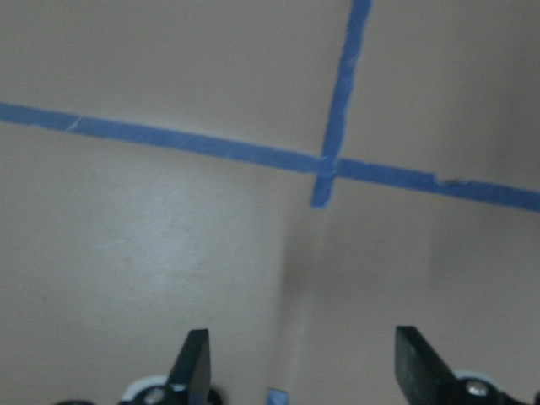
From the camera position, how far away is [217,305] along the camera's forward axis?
238 millimetres

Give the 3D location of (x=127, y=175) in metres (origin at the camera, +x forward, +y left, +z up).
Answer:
(0.237, 0.087, 0.016)

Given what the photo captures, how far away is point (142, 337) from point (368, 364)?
0.139 metres

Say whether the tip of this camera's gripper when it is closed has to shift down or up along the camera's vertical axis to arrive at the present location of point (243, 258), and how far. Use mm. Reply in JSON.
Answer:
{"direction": "up", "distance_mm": 24}

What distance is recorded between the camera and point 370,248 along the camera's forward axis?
0.227m

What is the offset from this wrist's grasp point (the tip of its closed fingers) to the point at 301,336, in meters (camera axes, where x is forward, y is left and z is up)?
(0.075, -0.006, -0.022)

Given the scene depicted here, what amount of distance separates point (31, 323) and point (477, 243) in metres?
0.276

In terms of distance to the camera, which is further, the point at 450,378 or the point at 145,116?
the point at 145,116

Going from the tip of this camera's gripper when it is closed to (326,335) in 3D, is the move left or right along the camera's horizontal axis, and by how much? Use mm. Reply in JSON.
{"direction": "right", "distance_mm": 21}

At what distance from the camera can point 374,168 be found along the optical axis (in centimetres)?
22.3

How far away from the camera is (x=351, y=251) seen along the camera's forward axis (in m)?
0.228

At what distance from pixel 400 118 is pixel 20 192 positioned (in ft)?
0.766

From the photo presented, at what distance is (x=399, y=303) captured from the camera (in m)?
0.228

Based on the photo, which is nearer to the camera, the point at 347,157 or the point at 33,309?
the point at 347,157

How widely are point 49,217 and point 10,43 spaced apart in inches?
4.28

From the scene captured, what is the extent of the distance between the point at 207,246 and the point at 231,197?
3.3 centimetres

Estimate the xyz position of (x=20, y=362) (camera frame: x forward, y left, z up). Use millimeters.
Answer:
(252, 163, -104)

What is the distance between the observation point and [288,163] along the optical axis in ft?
0.745

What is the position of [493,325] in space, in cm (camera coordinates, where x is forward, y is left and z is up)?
(22.5, -12.7, -7.1)

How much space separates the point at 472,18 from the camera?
213mm

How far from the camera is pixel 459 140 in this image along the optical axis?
0.218 m

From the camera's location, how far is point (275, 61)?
0.224 meters

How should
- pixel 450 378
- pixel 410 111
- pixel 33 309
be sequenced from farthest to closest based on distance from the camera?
pixel 33 309, pixel 410 111, pixel 450 378

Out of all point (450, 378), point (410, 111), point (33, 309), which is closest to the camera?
point (450, 378)

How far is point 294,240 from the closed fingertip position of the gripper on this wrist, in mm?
79

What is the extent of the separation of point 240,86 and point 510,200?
0.542 feet
